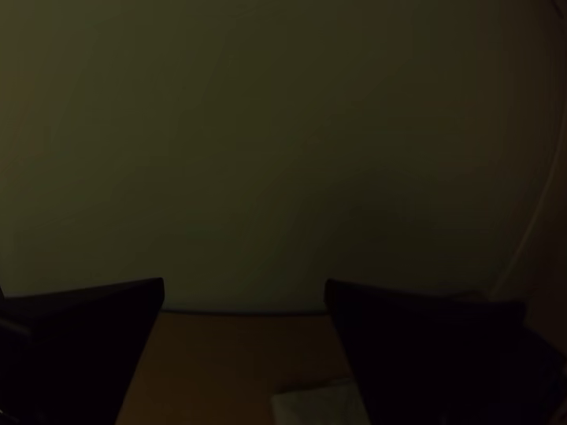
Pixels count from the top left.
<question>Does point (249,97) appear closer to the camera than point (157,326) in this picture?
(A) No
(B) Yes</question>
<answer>B</answer>
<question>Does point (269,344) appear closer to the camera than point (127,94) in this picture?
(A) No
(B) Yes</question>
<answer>A</answer>
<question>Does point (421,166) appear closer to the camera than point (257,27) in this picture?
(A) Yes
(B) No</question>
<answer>B</answer>
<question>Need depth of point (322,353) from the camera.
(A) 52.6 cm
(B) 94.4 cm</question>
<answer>A</answer>
